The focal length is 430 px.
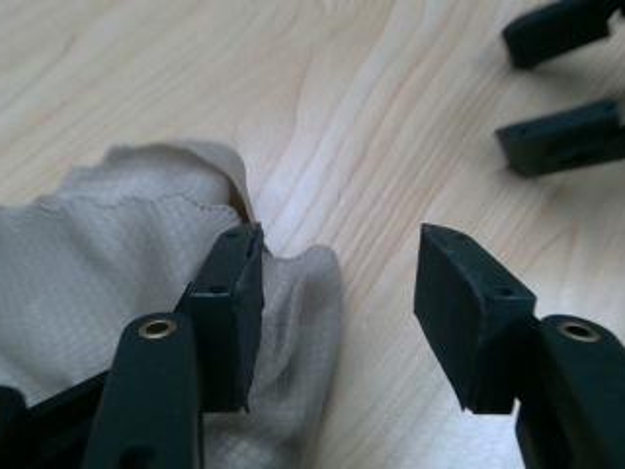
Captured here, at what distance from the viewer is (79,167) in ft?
0.521

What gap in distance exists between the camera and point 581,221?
0.552ft

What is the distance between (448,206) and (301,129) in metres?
0.068

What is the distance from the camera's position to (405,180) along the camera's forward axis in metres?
0.171

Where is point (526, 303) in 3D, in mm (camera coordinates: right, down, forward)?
(35, 11, 71)

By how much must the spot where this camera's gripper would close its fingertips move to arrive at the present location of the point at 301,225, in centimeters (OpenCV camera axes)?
(-1.0, -1.1, 4.4)

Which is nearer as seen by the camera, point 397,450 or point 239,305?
point 239,305

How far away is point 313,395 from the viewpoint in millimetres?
116

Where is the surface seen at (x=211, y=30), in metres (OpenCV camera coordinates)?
(-0.050, -0.101, 0.207)

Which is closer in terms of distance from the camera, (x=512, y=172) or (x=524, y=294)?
(x=524, y=294)

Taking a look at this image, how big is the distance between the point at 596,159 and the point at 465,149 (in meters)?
0.047

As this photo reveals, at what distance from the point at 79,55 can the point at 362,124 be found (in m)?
0.134

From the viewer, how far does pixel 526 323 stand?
7.2cm

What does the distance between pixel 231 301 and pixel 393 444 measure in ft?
0.270

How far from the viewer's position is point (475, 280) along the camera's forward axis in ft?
0.249

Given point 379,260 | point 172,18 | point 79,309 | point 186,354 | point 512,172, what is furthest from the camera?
point 172,18

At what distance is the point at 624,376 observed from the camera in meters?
0.058

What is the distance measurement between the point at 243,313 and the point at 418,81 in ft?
0.534

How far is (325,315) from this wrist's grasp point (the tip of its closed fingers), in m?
0.018

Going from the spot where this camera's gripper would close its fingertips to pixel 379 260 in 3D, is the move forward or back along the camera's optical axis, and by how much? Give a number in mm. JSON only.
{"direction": "forward", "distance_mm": 39}

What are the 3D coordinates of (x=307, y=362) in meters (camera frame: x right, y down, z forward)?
(-0.001, 0.034, 0.112)

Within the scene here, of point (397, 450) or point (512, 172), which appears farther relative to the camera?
point (512, 172)

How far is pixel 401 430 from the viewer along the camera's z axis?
0.414ft

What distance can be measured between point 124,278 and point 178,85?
4.17 inches

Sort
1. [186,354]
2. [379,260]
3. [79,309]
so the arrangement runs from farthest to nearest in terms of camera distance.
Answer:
[379,260] > [79,309] > [186,354]

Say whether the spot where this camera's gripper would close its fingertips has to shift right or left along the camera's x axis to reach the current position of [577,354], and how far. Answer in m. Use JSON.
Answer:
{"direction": "right", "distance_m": 0.032}

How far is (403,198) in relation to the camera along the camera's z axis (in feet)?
0.547
